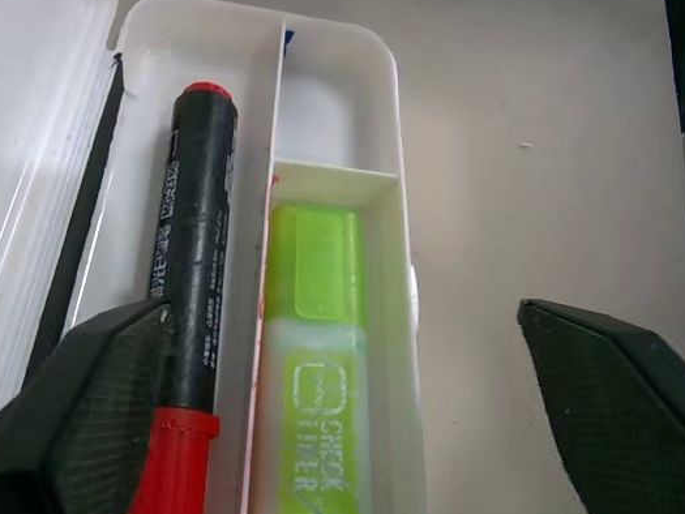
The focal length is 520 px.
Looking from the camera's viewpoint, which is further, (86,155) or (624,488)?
(86,155)

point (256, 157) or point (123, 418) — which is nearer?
point (123, 418)

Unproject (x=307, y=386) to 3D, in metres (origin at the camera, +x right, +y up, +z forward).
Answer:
(-0.009, -0.033, 0.131)

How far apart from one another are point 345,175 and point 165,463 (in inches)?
3.65

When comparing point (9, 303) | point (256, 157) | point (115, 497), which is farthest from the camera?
point (256, 157)

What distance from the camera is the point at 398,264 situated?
6.00 inches

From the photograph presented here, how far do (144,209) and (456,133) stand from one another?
0.116 m

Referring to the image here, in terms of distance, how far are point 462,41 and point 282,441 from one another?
18.1cm

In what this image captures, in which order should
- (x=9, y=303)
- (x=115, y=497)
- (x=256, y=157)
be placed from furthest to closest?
(x=256, y=157)
(x=9, y=303)
(x=115, y=497)

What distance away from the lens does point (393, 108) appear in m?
0.177

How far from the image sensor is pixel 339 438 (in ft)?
0.420

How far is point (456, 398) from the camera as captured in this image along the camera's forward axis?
0.150 metres

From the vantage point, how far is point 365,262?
0.514 ft

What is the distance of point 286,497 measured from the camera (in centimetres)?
11.9

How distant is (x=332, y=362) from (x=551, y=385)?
58 mm

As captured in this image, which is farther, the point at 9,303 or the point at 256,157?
the point at 256,157

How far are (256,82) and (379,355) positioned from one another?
0.332 feet

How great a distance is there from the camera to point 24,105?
12.6cm

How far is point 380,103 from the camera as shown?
0.603 feet

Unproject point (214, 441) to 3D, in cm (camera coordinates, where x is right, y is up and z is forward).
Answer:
(-3.2, -4.6, 12.5)

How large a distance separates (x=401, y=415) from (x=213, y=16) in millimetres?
138

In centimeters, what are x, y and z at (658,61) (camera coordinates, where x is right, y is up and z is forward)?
(14.5, 9.0, 24.6)

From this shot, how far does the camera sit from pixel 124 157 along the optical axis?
0.158 meters
